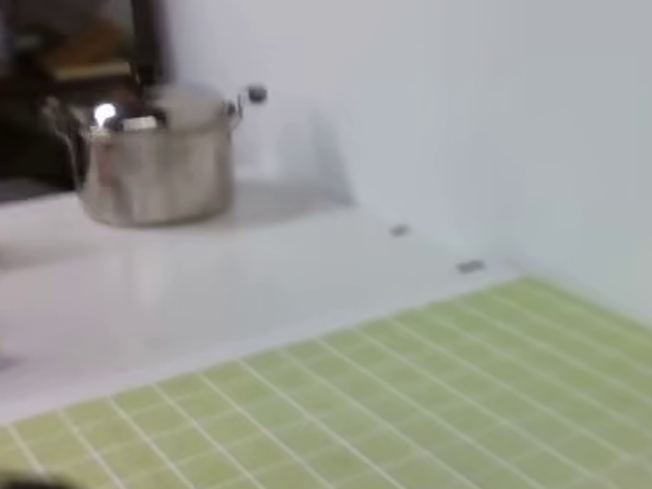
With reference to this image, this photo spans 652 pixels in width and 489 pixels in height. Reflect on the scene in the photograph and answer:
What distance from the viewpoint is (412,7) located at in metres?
1.196

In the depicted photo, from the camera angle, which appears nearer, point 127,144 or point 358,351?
point 358,351

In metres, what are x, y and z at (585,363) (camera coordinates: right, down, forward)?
(0.221, 0.101, 0.880)

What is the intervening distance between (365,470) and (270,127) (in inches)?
35.15

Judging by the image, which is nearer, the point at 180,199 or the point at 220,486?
the point at 220,486

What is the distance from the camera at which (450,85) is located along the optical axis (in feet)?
3.804

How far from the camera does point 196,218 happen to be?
53.07 inches

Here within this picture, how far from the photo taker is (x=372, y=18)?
1.267 metres

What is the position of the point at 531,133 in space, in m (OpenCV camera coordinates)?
(0.207, -0.111, 1.056)

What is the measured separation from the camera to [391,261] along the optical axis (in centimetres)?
117.8

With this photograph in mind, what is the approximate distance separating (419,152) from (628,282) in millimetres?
346

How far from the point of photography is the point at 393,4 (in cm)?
122.5

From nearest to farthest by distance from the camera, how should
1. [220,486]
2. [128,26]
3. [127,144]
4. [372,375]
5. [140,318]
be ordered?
[220,486]
[372,375]
[140,318]
[127,144]
[128,26]

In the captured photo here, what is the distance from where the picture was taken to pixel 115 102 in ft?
4.345

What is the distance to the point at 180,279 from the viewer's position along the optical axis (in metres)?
1.144

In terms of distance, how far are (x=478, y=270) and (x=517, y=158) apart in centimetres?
13.3

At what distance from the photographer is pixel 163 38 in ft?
6.012

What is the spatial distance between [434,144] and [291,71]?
0.336 meters

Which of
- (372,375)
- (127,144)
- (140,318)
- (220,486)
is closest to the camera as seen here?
(220,486)

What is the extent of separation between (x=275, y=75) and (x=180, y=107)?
21.8 centimetres

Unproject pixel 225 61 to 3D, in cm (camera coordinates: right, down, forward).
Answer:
(-15.1, -27.8, 164.3)

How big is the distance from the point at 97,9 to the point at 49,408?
4.215 feet

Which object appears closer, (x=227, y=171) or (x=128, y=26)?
(x=227, y=171)
